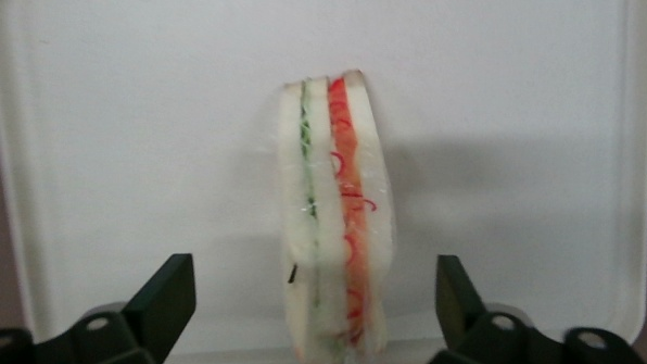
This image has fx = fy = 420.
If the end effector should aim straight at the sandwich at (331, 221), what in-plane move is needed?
right: 4 mm and up: 8 mm
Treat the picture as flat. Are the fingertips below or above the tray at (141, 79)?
below
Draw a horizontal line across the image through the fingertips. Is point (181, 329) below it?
yes
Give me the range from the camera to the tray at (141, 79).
243 mm
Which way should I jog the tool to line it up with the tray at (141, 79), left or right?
left
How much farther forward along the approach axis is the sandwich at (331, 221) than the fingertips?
21 mm
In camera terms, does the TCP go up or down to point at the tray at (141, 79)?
up
